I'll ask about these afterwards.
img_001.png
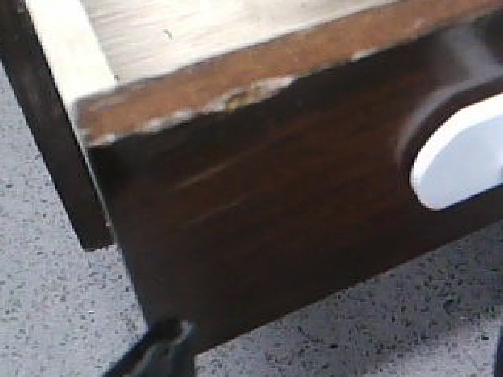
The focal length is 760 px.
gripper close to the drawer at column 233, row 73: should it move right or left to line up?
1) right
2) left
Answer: 2)
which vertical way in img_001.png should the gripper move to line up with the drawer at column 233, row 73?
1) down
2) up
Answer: 2)
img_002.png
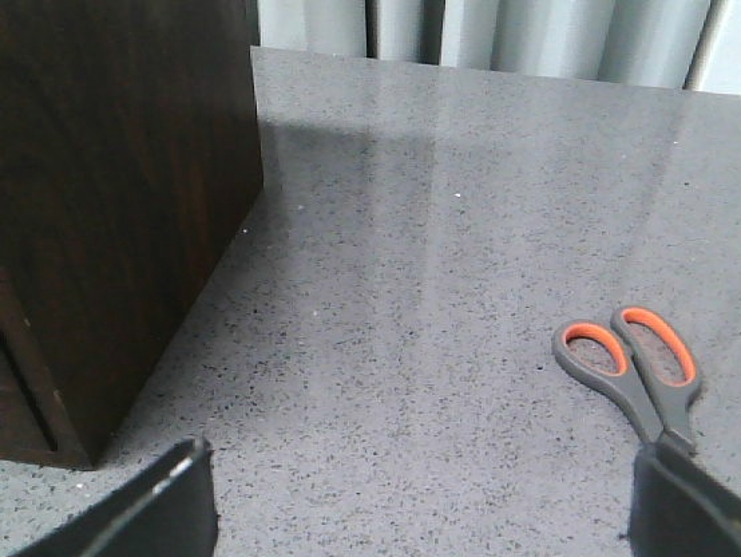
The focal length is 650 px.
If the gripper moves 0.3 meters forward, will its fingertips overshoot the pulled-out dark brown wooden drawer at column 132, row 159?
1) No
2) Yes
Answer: 2)
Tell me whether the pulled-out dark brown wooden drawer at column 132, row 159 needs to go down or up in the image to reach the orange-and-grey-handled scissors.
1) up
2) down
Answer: 2)
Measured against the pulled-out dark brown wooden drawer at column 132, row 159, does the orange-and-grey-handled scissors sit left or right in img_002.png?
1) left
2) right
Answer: 2)
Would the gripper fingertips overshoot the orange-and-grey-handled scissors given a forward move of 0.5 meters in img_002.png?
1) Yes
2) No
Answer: 1)
